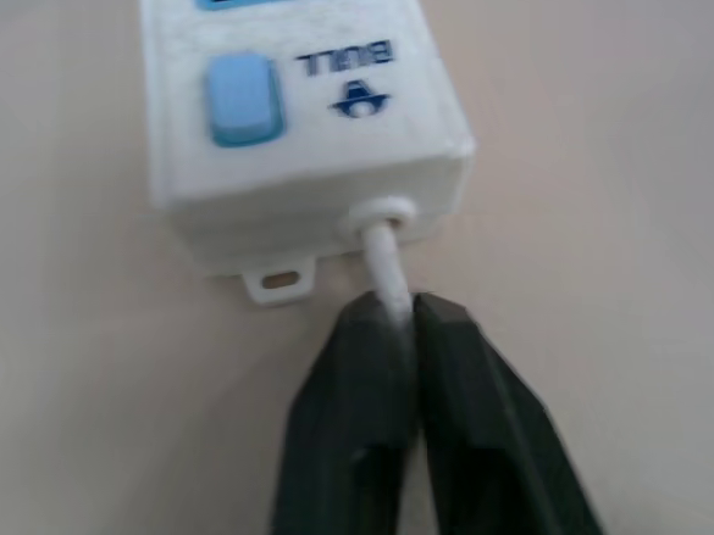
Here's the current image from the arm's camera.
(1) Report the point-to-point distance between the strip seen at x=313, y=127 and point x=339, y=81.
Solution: 1.2 cm
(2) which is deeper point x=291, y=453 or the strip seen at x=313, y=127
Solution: the strip seen at x=313, y=127
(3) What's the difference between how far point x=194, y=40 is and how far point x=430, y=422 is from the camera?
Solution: 2.6 cm
